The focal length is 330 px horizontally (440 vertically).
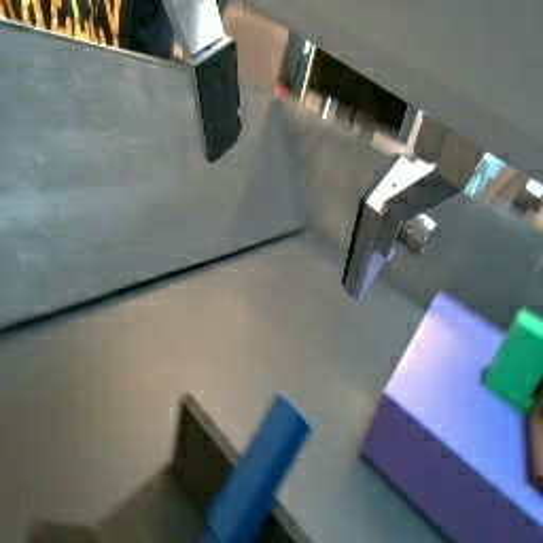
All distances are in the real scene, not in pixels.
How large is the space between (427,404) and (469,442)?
32 mm

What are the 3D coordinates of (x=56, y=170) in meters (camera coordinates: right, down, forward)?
(-0.191, -0.069, 0.299)

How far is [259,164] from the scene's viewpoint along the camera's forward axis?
21.27 inches

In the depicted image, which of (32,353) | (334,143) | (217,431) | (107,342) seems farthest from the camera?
(334,143)

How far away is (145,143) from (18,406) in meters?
0.243

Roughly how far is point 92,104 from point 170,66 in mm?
133

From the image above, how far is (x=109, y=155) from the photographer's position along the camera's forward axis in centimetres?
34.2

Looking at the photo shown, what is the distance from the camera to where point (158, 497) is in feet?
0.637

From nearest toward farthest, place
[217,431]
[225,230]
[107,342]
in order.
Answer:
1. [217,431]
2. [107,342]
3. [225,230]

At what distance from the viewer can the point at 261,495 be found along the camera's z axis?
15.1 centimetres

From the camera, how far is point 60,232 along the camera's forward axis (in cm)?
29.0

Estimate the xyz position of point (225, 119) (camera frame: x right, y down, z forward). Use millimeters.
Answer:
(-19, -54, 157)

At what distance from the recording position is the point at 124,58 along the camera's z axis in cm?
38.4

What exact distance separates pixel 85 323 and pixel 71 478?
0.114 meters

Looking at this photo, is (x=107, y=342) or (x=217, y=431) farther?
(x=107, y=342)

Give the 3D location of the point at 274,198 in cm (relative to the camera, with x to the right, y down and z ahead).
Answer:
(1.5, -9.1, 55.1)

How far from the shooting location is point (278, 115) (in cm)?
61.4

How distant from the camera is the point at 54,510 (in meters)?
0.180

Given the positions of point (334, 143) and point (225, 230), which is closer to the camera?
point (225, 230)

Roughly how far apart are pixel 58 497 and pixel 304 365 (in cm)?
21.7

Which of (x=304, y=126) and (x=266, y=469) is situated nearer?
(x=266, y=469)

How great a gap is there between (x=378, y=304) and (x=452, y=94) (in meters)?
0.451

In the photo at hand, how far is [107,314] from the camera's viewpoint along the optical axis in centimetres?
29.8
